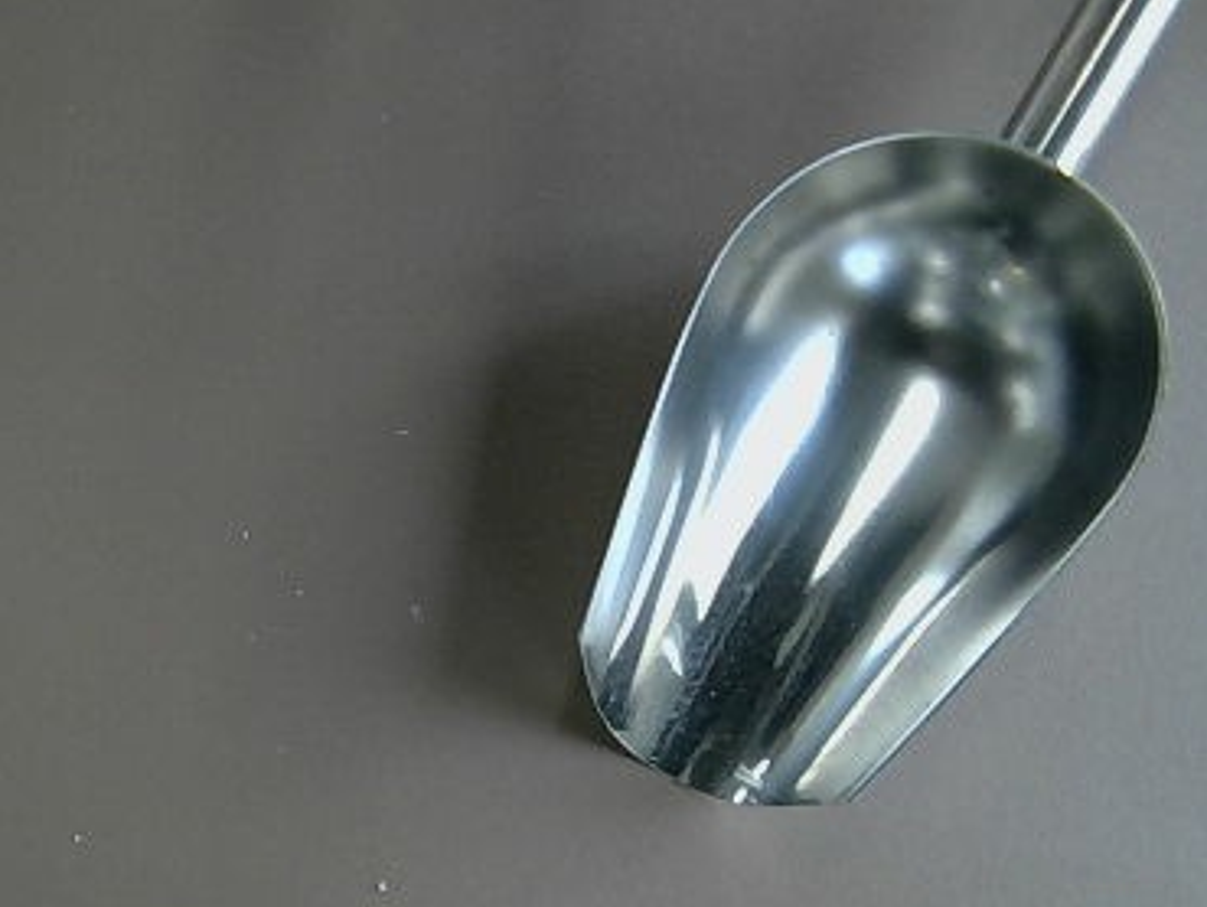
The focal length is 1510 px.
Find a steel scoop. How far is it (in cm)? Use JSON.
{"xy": [911, 389], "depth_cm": 33.6}
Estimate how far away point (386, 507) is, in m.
0.355
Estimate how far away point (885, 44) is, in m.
0.369
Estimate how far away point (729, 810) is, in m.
0.347
